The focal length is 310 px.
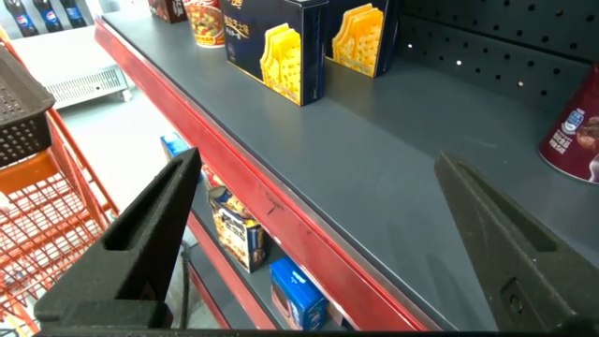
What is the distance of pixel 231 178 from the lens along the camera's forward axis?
0.345 meters

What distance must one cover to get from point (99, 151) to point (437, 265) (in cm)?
177.8

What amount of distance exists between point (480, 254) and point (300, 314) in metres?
0.395

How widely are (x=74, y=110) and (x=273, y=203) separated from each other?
6.729 ft

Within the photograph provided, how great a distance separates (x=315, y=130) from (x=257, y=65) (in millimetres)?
137

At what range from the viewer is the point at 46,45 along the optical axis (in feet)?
5.524

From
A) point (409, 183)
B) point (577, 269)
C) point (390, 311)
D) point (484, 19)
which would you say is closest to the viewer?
point (577, 269)

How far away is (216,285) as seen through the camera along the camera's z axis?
876 millimetres

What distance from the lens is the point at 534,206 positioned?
27.0 centimetres

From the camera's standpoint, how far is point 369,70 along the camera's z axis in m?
0.438

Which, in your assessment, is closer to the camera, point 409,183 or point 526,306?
point 526,306

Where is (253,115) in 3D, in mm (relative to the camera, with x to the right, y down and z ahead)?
(-55, -65, 373)

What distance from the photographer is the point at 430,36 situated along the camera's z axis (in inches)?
16.91

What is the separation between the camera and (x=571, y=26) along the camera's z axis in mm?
324

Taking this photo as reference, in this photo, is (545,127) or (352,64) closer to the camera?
(545,127)

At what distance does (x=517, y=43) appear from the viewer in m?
0.365

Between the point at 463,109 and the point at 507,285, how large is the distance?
0.347m

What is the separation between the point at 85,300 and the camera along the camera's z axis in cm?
6.3

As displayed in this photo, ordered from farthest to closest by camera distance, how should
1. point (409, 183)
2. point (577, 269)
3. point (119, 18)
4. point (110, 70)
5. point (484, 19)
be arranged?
point (110, 70), point (119, 18), point (484, 19), point (409, 183), point (577, 269)

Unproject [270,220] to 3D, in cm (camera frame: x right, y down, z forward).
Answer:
(-2.8, 5.1, 30.6)

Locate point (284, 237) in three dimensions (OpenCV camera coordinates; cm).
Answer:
(-1.3, 6.6, 29.5)

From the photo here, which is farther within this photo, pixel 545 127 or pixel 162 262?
pixel 545 127

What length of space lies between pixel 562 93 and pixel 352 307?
0.346 meters
